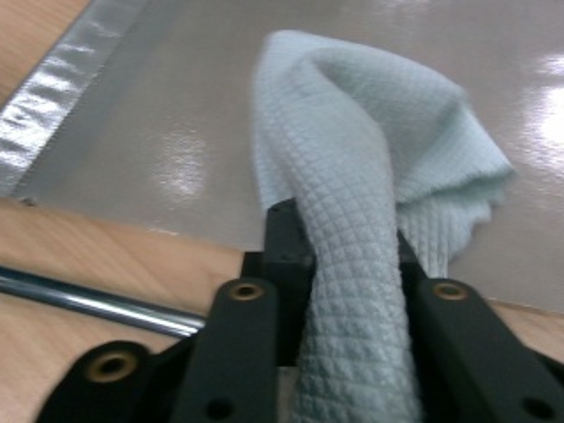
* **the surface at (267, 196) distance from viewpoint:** 111 millimeters
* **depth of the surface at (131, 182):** 146 millimeters
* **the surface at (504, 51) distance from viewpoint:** 168 millimeters
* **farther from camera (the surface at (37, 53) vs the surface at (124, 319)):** the surface at (37, 53)
